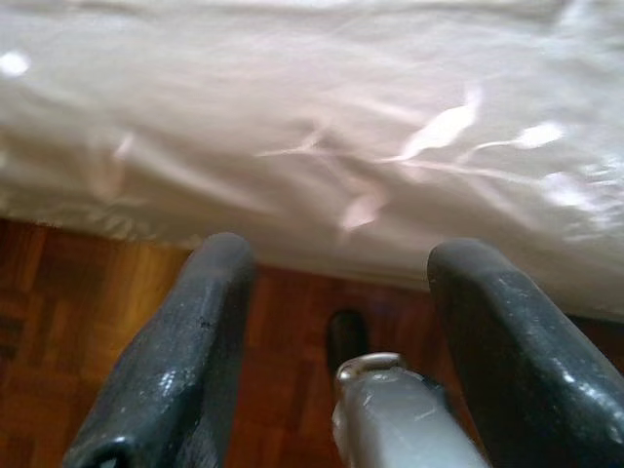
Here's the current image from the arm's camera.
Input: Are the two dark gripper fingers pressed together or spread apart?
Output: Spread apart
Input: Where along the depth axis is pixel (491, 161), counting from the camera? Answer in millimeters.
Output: 264
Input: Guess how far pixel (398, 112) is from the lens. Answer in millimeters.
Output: 273
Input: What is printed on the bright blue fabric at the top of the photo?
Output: The fabric is not bright blue but a pale beige, and it has a leafy plant-like pattern.
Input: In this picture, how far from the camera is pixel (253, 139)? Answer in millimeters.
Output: 283
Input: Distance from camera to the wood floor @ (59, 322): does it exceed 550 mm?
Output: Yes.
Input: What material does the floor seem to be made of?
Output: Wood
